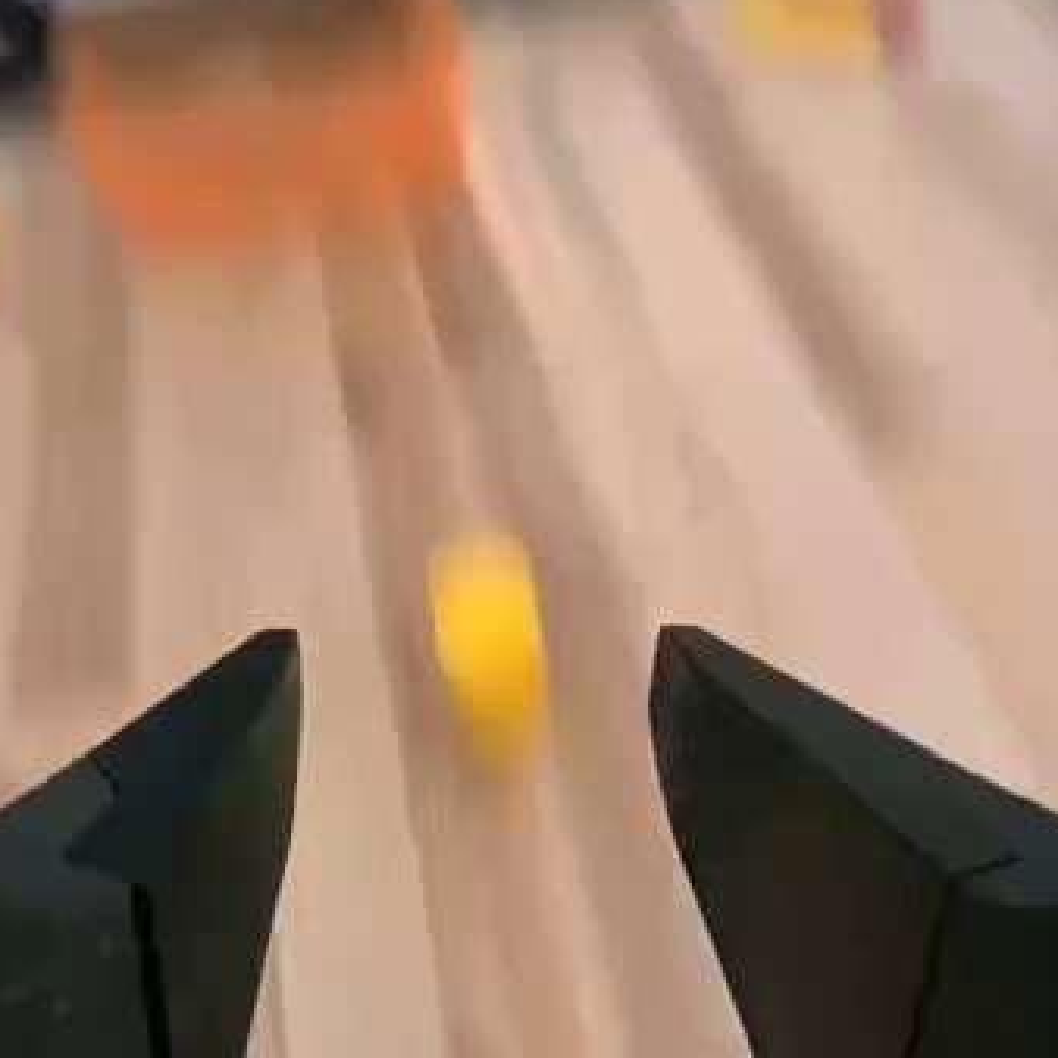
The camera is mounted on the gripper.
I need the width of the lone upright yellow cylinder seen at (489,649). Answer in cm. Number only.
3.0
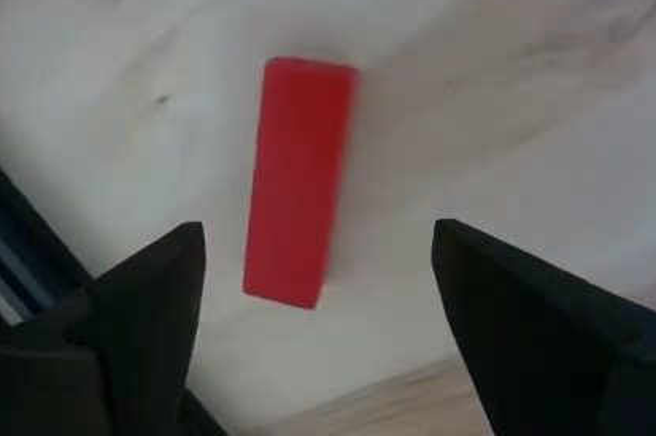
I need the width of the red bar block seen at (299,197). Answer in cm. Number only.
2.6
